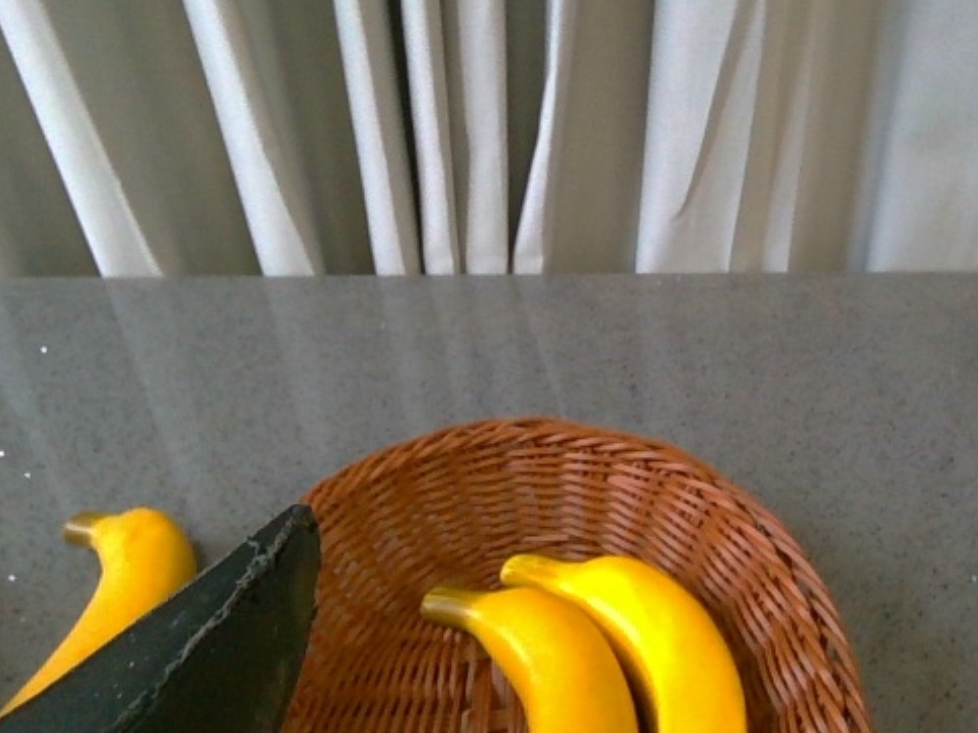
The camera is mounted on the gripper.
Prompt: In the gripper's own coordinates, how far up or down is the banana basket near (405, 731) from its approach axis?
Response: Down 21.9 cm.

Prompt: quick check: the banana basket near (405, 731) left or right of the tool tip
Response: Left.

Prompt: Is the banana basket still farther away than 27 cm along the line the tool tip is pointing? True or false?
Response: False.

